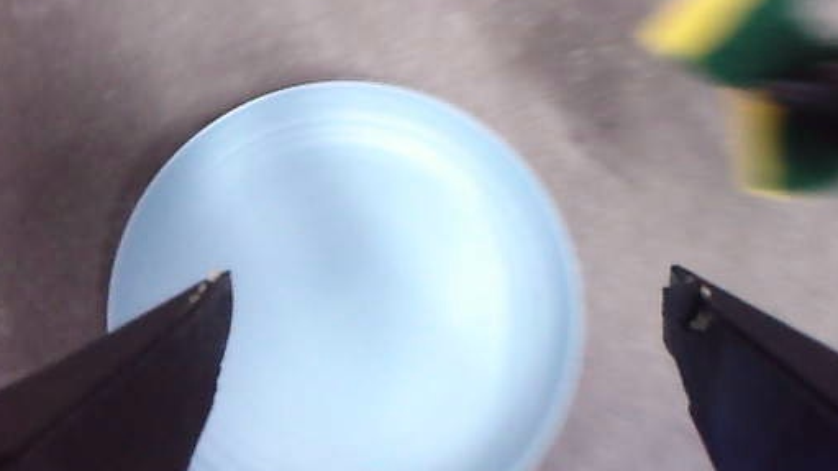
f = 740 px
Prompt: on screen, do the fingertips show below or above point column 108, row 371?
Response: above

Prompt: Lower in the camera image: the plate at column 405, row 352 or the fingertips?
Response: the plate at column 405, row 352

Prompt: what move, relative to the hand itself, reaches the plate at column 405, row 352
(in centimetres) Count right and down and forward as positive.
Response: [-1.9, 13.2, 16.4]

